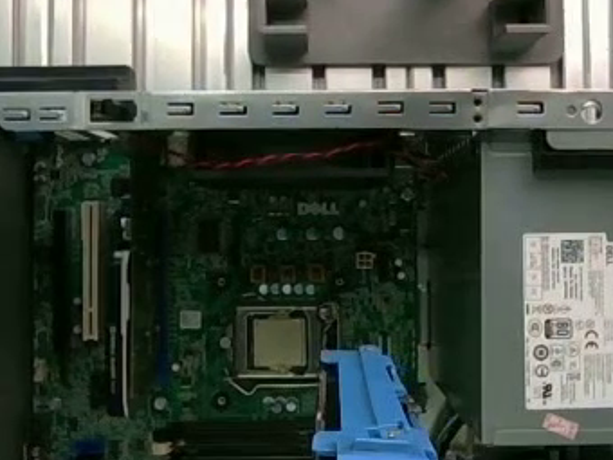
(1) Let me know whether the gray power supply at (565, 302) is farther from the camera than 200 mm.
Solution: yes
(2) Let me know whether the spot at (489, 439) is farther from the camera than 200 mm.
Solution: yes
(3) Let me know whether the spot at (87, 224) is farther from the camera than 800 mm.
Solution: no
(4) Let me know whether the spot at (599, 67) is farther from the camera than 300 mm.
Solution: yes
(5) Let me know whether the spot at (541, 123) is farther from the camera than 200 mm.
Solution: yes
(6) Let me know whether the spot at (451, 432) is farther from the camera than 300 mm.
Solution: yes
